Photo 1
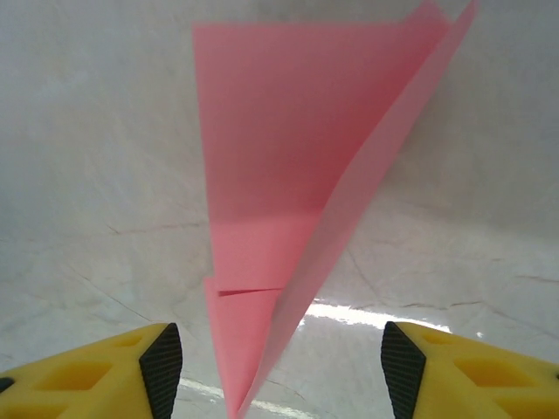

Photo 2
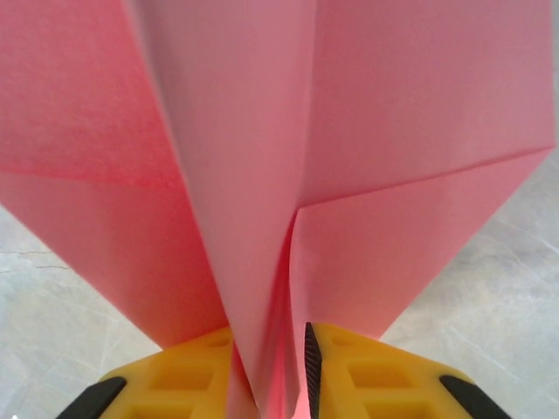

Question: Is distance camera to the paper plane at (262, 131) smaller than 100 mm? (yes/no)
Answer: Yes

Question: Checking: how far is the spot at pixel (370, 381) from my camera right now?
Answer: About 72 mm

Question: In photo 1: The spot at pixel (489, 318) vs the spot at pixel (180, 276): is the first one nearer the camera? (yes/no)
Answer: Yes

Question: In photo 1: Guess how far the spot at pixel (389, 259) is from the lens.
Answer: About 135 mm

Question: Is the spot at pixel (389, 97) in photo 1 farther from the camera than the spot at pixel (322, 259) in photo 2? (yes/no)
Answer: Yes

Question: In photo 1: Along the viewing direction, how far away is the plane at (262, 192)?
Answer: About 147 mm

